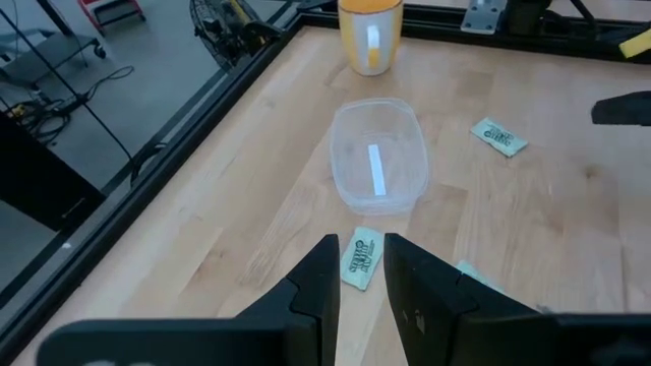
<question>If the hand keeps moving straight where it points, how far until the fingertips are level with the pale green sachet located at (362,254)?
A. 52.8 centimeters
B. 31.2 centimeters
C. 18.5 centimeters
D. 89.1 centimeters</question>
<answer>C.</answer>
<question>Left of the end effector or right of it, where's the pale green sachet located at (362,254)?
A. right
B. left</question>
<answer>A.</answer>
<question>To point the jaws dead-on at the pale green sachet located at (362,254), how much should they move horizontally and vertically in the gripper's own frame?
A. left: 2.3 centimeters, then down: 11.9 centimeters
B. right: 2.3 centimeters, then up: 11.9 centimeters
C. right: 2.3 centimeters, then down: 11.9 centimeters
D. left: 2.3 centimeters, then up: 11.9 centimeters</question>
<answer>C.</answer>
